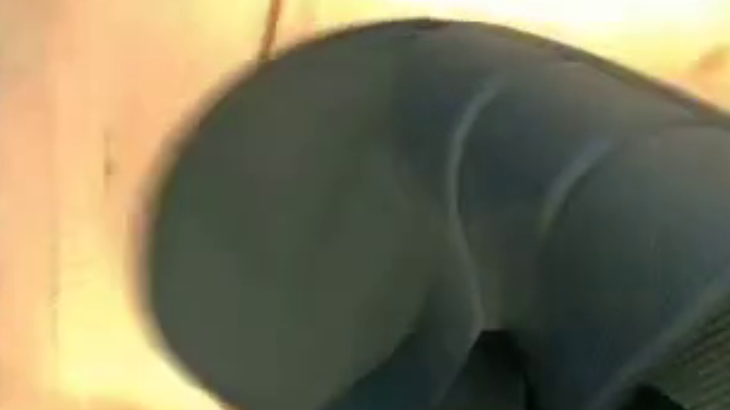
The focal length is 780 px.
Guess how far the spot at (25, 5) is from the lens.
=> 8.0 in from the camera.
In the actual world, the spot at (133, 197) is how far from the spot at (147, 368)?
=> Best guess: 1.8 in.
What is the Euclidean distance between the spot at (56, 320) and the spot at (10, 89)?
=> They're about 2.5 in apart.
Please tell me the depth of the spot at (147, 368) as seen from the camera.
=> The depth is 8.4 in.
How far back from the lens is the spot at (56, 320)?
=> 8.7 in, roughly.
